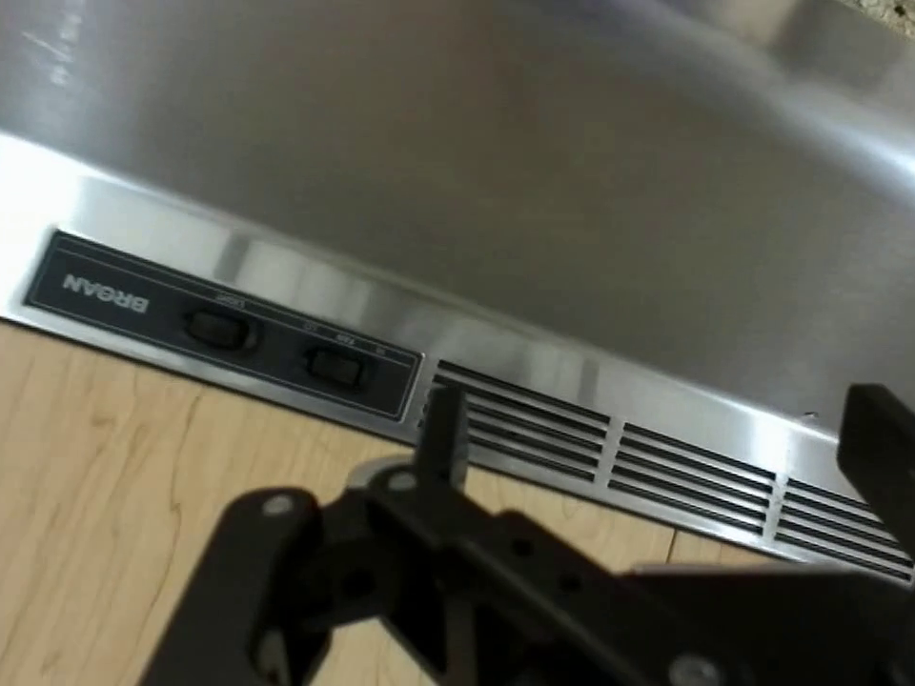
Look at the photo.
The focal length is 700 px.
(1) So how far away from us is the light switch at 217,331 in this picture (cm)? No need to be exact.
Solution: Its depth is about 28 cm.
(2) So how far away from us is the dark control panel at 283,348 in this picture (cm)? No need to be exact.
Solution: Its depth is about 28 cm.
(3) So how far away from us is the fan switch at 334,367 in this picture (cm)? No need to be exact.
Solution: Its depth is about 28 cm.
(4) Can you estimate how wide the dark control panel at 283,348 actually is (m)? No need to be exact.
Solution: About 0.03 m across.
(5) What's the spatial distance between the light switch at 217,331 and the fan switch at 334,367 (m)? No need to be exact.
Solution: About 0.05 m.
